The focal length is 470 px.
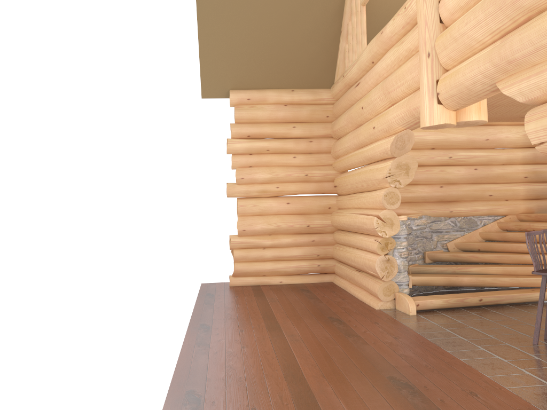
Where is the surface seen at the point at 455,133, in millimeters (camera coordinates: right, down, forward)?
(3489, -1364, 9061)

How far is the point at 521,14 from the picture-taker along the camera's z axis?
3981 millimetres

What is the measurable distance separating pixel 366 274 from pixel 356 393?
4571 mm

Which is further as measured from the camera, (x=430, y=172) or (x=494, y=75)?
(x=430, y=172)

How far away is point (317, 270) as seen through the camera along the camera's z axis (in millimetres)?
10705

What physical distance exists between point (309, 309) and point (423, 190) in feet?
10.7

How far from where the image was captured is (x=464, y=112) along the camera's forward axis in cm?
552

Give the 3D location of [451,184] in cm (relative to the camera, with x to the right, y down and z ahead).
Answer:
(343, -40, 916)

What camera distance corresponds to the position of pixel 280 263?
10.7 metres

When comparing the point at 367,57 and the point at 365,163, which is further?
the point at 365,163

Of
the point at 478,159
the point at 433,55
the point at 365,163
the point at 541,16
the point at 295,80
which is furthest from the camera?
the point at 295,80

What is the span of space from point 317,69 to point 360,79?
214cm

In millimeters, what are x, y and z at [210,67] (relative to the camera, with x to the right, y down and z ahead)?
(-1363, -2962, 10202)

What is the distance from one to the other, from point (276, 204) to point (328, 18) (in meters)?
4.07

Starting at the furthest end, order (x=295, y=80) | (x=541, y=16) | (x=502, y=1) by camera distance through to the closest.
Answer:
1. (x=295, y=80)
2. (x=502, y=1)
3. (x=541, y=16)

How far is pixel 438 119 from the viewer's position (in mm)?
5436

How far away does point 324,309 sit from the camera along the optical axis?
785 centimetres

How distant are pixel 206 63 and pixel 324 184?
12.2ft

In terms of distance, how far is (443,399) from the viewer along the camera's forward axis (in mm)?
4079

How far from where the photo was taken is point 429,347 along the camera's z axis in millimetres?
5574

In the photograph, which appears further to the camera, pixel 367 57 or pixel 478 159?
pixel 478 159

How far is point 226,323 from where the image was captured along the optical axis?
7084 millimetres

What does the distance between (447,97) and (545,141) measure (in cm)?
182
